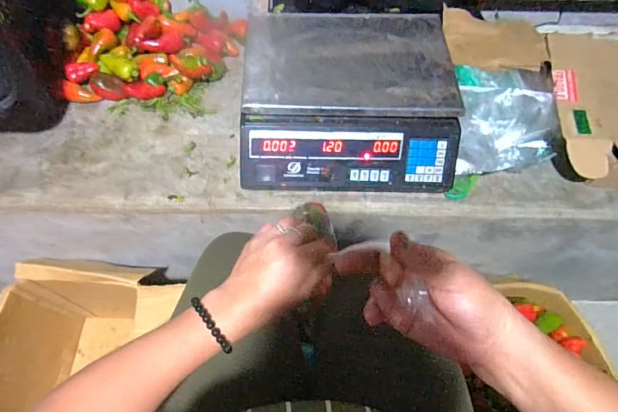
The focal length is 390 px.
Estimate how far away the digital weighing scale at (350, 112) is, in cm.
65.1
